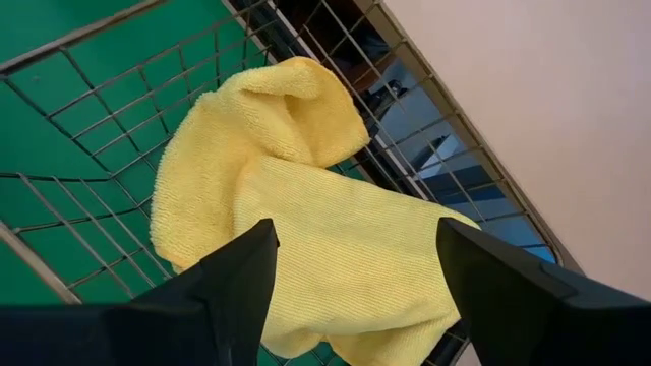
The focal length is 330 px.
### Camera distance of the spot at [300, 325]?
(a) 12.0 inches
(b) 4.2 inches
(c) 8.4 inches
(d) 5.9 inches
(c) 8.4 inches

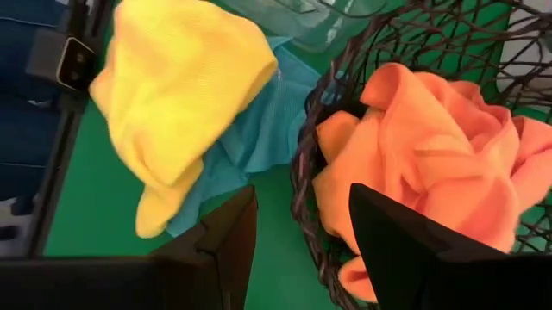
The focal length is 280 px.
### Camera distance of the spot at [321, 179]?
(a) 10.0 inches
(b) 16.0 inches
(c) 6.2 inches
(a) 10.0 inches

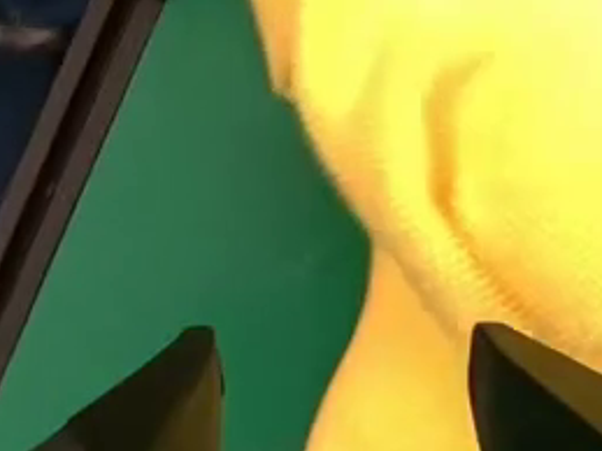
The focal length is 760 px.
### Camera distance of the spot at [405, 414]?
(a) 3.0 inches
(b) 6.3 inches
(b) 6.3 inches

